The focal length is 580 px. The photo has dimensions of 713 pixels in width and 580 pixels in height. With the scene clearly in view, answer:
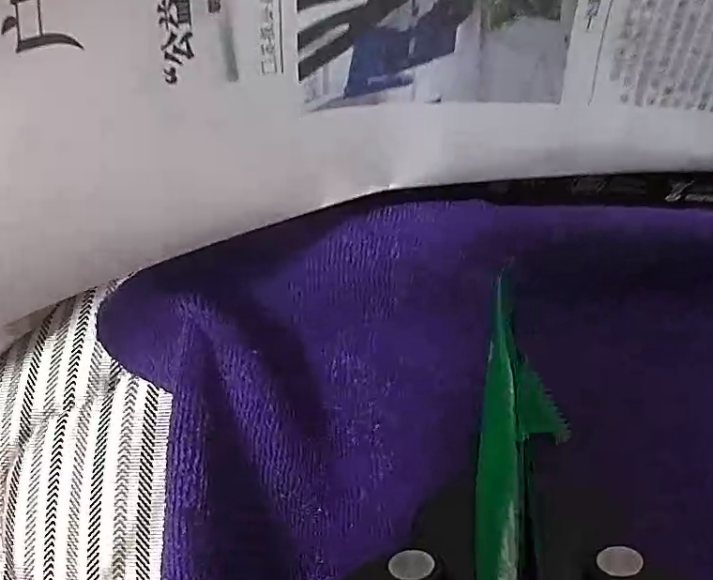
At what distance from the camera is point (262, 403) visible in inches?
5.06

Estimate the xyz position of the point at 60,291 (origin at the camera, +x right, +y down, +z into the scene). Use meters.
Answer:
(-0.059, 0.000, 0.102)

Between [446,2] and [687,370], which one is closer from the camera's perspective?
[446,2]

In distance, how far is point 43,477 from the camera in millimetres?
150

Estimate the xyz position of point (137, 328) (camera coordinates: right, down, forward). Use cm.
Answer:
(-5.5, 0.9, 13.5)

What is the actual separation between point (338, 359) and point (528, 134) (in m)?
0.072

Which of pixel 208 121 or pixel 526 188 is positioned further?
pixel 526 188

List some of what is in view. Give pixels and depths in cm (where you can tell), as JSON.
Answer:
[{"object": "thin green plastic packet", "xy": [506, 497]}, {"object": "purple fleece towel", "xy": [703, 366], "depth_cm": 14.7}]

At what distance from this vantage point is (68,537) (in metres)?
0.140

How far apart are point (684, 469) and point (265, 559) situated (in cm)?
11.1

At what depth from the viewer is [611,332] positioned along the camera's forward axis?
152mm

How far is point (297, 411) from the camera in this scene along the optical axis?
13.5 cm

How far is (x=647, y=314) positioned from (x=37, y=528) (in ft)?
0.630

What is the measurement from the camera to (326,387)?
0.142 meters

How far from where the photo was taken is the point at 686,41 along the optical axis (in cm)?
11.2

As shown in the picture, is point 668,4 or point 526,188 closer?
point 668,4

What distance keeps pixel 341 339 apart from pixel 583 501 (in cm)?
7.5

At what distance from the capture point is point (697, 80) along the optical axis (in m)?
0.120
